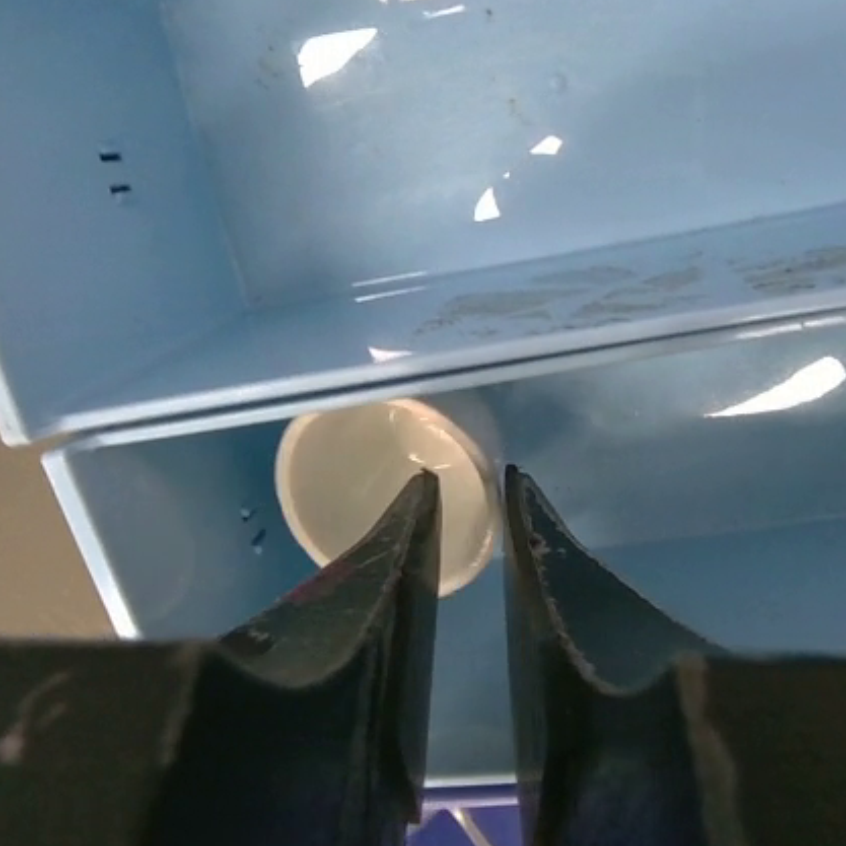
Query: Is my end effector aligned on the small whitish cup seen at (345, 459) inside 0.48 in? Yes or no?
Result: no
